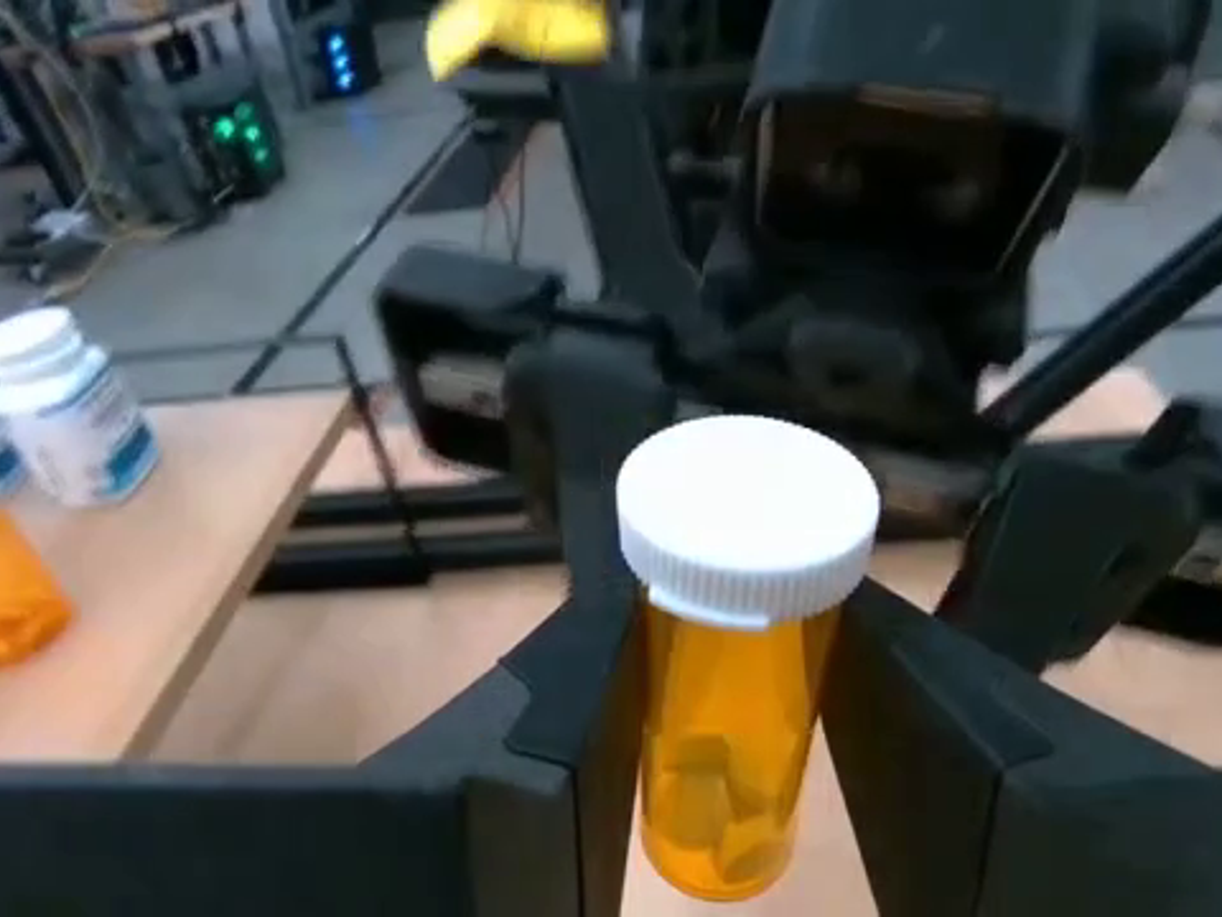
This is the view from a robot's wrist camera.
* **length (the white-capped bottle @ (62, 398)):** 9.2 centimeters
